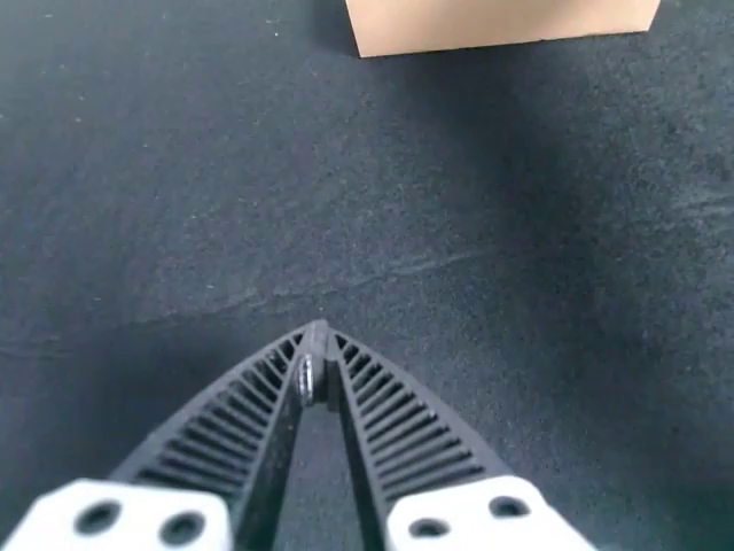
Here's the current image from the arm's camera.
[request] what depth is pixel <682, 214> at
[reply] 22.1 cm.
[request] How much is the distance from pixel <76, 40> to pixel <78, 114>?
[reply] 6.6 cm.
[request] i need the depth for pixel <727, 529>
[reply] 17.2 cm.
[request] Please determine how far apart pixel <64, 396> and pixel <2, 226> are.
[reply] 11.4 cm.
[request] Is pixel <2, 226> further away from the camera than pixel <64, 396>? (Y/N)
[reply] Y.
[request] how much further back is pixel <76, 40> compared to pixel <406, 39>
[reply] 6.5 cm.
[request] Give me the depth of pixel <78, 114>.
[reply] 31.1 cm.
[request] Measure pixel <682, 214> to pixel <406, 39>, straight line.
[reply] 15.9 cm.
